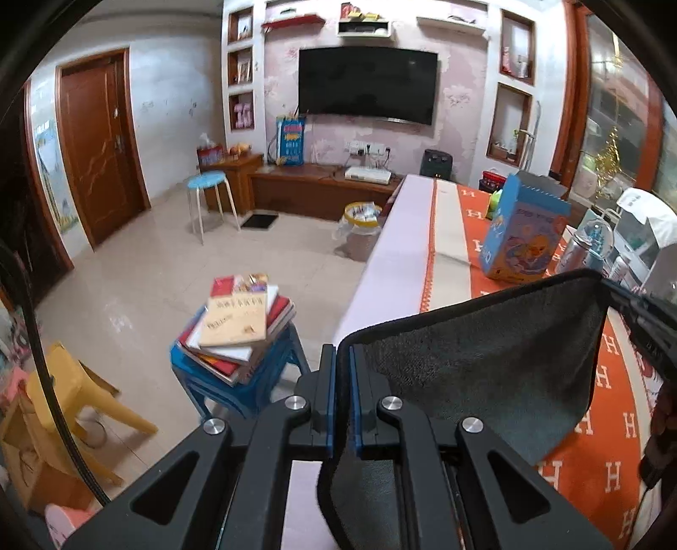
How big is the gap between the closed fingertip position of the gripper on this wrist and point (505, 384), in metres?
0.129

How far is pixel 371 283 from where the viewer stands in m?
0.373

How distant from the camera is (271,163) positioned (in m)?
2.194

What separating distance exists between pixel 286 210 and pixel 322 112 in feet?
2.984

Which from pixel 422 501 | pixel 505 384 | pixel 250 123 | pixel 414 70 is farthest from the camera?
pixel 250 123

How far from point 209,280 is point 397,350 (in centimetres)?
163.0

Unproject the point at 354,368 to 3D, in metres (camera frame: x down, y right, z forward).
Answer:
(0.031, 0.007, 0.097)

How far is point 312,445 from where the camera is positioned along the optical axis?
2.41 inches

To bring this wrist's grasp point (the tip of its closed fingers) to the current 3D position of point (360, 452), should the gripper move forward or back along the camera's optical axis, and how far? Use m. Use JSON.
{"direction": "back", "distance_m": 0.069}

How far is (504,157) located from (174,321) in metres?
2.531

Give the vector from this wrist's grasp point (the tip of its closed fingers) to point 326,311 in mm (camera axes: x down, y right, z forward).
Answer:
(93, -56, 1238)

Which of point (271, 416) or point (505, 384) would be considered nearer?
point (271, 416)

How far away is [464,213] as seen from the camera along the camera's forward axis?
1.942ft

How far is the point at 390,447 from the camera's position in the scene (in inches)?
2.40

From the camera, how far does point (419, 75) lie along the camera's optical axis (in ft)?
4.493

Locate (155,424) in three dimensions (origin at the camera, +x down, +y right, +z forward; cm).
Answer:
(60.4, -79.9, 81.8)

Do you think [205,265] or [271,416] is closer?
[271,416]

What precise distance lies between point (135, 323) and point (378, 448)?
169.3 cm

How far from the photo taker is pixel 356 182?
1.803 metres

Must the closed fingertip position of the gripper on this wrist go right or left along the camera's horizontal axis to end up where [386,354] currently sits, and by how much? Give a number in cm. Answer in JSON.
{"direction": "right", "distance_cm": 2.6}

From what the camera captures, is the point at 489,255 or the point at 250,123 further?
the point at 250,123

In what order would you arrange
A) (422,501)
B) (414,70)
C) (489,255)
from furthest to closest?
(414,70) > (489,255) > (422,501)

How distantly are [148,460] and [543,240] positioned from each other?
142.4 centimetres

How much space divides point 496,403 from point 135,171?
11.011 ft

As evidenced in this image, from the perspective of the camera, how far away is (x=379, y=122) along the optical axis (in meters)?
1.772

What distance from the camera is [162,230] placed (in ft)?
6.635

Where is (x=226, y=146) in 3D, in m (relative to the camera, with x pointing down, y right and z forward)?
(-1.424, -1.123, 2.195)
